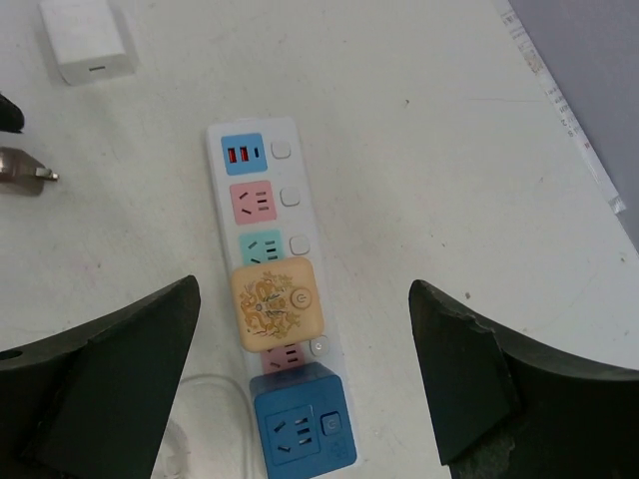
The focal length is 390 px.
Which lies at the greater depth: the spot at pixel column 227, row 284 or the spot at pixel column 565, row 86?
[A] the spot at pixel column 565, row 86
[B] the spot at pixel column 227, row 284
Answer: A
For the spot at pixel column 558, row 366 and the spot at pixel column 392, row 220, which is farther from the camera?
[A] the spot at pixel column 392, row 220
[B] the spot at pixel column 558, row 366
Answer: A
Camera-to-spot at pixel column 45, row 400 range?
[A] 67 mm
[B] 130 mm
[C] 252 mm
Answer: A
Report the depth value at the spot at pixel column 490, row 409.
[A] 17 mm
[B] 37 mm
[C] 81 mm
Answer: C
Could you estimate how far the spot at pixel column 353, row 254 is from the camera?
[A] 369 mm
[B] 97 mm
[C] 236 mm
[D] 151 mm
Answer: A
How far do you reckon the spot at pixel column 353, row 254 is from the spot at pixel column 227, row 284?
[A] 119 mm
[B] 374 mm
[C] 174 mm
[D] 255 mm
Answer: A
